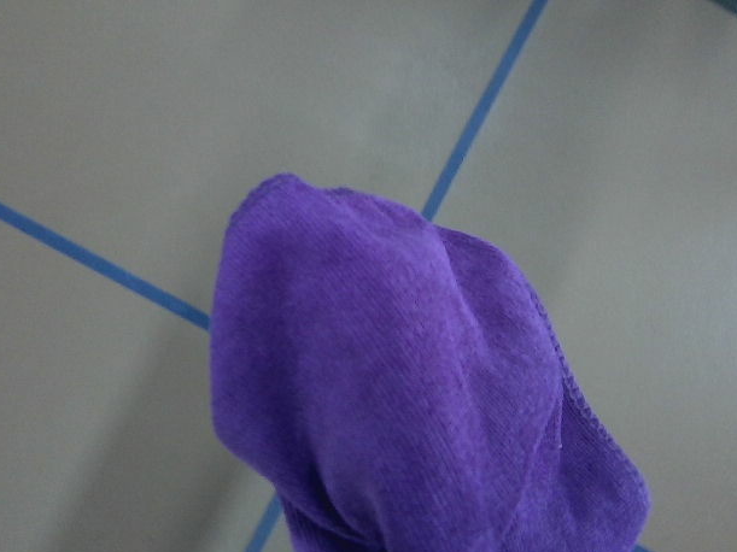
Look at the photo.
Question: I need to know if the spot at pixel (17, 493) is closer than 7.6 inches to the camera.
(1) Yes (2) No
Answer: 2

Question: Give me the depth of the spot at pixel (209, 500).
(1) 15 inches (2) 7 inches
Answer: 1

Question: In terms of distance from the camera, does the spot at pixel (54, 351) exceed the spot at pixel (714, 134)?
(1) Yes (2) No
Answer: 2

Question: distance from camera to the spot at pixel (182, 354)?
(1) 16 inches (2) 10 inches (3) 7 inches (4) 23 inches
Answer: 1

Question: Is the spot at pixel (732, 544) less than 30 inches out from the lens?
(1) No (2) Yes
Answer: 2

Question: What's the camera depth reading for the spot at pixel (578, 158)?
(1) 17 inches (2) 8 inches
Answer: 1

